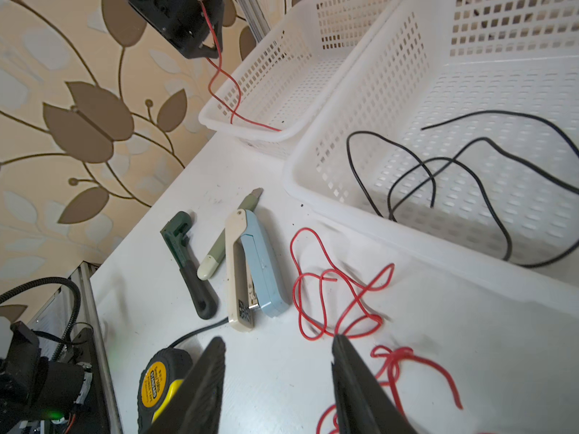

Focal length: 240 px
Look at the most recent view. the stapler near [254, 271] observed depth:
11.6 inches
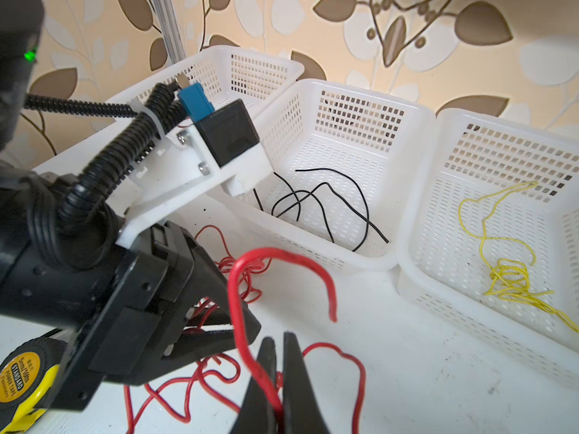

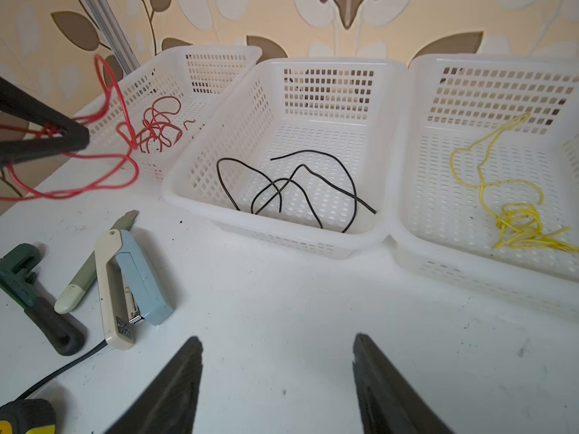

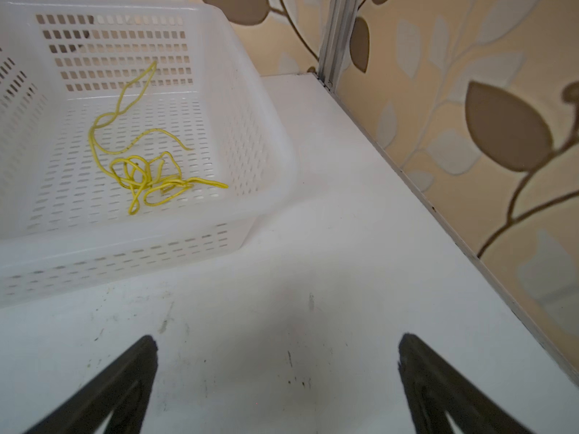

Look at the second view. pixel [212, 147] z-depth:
4.8 inches
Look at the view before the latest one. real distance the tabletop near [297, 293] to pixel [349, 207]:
5.5 inches
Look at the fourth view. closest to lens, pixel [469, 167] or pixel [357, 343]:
pixel [357, 343]
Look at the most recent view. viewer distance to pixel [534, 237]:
10.2 inches
